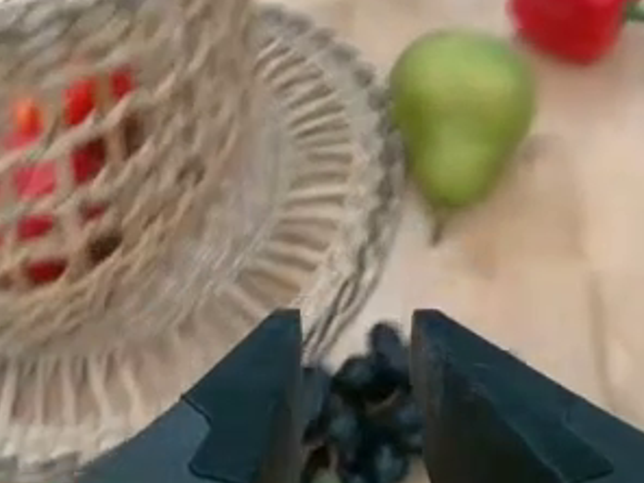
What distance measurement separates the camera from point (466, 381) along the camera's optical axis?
3.17 inches

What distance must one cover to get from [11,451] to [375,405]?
177 mm

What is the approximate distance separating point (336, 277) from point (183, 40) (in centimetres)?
15.6

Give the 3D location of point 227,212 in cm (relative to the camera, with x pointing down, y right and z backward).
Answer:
(-1.7, -5.5, -40.5)

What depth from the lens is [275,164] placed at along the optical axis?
424 mm

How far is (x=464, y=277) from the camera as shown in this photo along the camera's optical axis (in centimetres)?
36.9

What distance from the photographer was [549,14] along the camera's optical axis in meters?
0.436

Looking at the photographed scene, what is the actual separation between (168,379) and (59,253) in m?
0.103

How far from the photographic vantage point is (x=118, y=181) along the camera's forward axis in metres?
0.268

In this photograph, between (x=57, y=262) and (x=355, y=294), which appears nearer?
(x=57, y=262)

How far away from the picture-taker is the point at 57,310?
0.978 feet

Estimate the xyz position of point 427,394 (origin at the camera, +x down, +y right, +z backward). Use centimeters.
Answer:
(2.0, 1.4, -9.5)

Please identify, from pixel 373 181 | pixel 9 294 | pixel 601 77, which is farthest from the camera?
pixel 601 77

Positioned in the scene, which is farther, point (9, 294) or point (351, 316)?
point (351, 316)

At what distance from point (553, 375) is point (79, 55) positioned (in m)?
0.247

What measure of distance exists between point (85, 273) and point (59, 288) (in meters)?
0.012

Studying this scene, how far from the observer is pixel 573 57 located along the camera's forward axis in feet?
1.470

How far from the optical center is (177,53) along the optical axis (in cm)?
26.1

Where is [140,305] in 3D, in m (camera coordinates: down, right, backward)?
(0.034, -0.097, -0.373)

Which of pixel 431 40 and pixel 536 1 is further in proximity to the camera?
pixel 536 1

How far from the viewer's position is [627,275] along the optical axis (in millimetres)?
360

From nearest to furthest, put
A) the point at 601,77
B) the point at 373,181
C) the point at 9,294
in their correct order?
the point at 9,294 < the point at 373,181 < the point at 601,77

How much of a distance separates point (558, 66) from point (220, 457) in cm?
44.3
